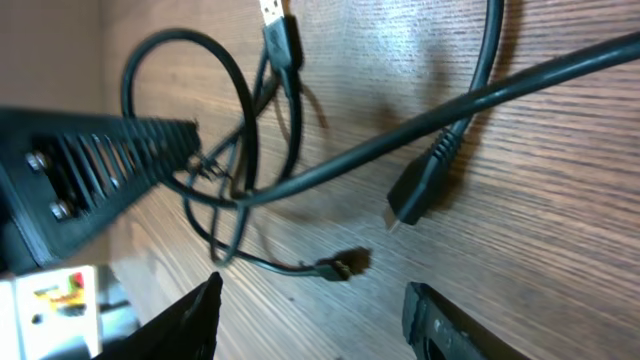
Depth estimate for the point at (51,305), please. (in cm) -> 174.6 centimeters.
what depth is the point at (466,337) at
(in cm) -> 6.3 centimeters.
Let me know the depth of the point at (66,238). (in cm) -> 12.9 centimeters.
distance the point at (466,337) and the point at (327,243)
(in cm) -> 14.1 centimeters.
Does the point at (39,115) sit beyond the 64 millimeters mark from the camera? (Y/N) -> Y.
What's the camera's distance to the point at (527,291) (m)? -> 0.123 meters.
